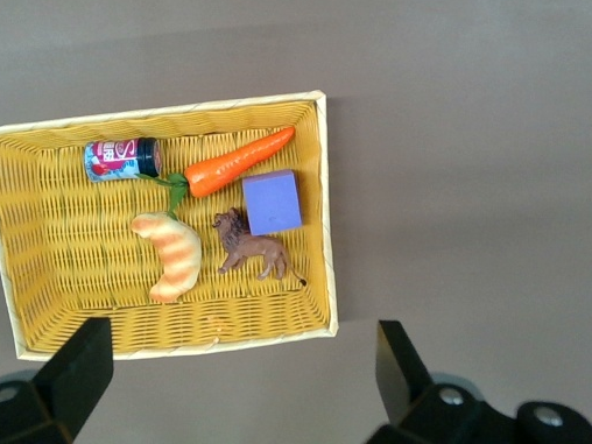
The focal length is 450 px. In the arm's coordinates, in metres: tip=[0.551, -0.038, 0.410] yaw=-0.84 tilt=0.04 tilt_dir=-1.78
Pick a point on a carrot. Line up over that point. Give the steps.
Carrot: at (239, 162)
Spot straight below the gripper: (259, 167)
Offset right in the picture ≈ -0.024 m
Offset up in the picture ≈ 0.009 m
Picture right, in the arm's axes = (cos(yaw), sin(yaw)) = (cos(-0.84), sin(-0.84)) = (0.667, -0.745)
Picture up, in the arm's axes = (-sin(yaw), cos(yaw)) = (0.745, 0.667)
Move = offset right × picture right + offset up × picture up = -0.024 × (0.667, -0.745) + 0.009 × (0.745, 0.667) = (-0.009, 0.024) m
Goal = tip + move = (0.551, -0.038) + (-0.009, 0.024) = (0.542, -0.014) m
Distance to move = √((-0.009)² + 0.024²) = 0.026 m
Already lined up (within 0.02 m)? 0.026 ≥ 0.02, so no
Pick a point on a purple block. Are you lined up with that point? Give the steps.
Purple block: at (273, 203)
Spot straight below the gripper: (259, 167)
Offset right in the picture ≈ 0.015 m
Offset up in the picture ≈ -0.034 m
Picture right, in the arm's axes = (cos(yaw), sin(yaw)) = (cos(-0.84), sin(-0.84)) = (0.667, -0.745)
Picture up, in the arm's axes = (-sin(yaw), cos(yaw)) = (0.745, 0.667)
Move = offset right × picture right + offset up × picture up = 0.015 × (0.667, -0.745) + (-0.034) × (0.745, 0.667) = (-0.015, -0.034) m
Goal = tip + move = (0.551, -0.038) + (-0.015, -0.034) = (0.536, -0.072) m
Distance to move = √((-0.015)² + (-0.034)²) = 0.037 m
Lined up (within 0.02 m)? 0.037 ≥ 0.02, so no
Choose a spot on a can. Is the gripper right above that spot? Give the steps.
Can: at (119, 160)
Spot straight below the gripper: (259, 167)
Offset right in the picture ≈ -0.158 m
Offset up in the picture ≈ 0.017 m
Picture right, in the arm's axes = (cos(yaw), sin(yaw)) = (cos(-0.84), sin(-0.84)) = (0.667, -0.745)
Picture up, in the arm's axes = (-sin(yaw), cos(yaw)) = (0.745, 0.667)
Move = offset right × picture right + offset up × picture up = -0.158 × (0.667, -0.745) + 0.017 × (0.745, 0.667) = (-0.093, 0.129) m
Goal = tip + move = (0.551, -0.038) + (-0.093, 0.129) = (0.458, 0.091) m
Distance to move = √((-0.093)² + 0.129²) = 0.159 m
Lined up (within 0.02 m)? 0.159 ≥ 0.02, so no
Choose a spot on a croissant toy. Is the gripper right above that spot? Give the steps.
Croissant toy: at (168, 255)
Spot straight below the gripper: (259, 167)
Offset right in the picture ≈ -0.111 m
Offset up in the picture ≈ -0.102 m
Picture right, in the arm's axes = (cos(yaw), sin(yaw)) = (cos(-0.84), sin(-0.84)) = (0.667, -0.745)
Picture up, in the arm's axes = (-sin(yaw), cos(yaw)) = (0.745, 0.667)
Move = offset right × picture right + offset up × picture up = -0.111 × (0.667, -0.745) + (-0.102) × (0.745, 0.667) = (-0.150, 0.015) m
Goal = tip + move = (0.551, -0.038) + (-0.150, 0.015) = (0.401, -0.023) m
Distance to move = √((-0.150)² + 0.015²) = 0.151 m
Lined up (within 0.02 m)? 0.151 ≥ 0.02, so no
